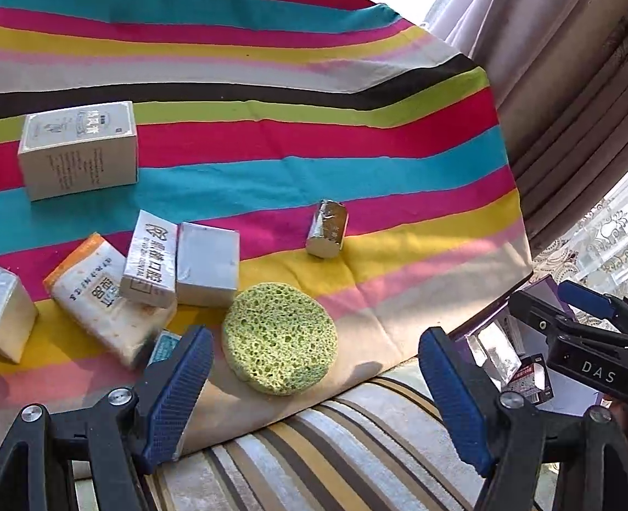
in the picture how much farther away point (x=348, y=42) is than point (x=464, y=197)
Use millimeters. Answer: 82 millimeters
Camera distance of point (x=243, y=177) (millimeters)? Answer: 304 millimeters
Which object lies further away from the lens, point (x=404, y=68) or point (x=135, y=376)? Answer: point (x=404, y=68)
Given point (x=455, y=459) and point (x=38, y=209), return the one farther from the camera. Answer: point (x=38, y=209)
